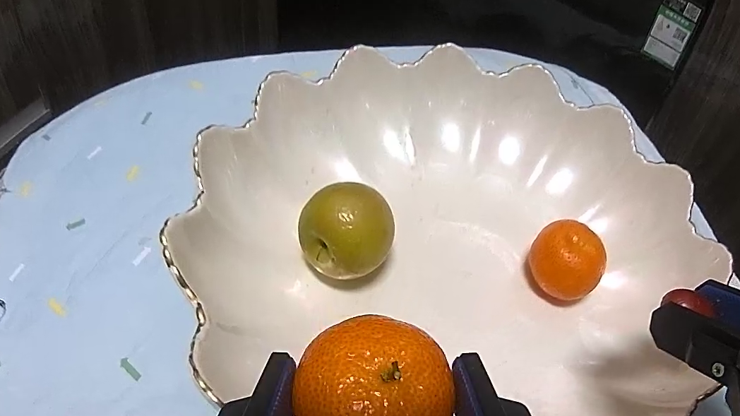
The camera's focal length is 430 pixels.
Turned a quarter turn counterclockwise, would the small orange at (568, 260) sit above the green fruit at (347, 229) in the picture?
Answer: Yes.
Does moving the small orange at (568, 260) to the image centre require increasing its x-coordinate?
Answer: No.
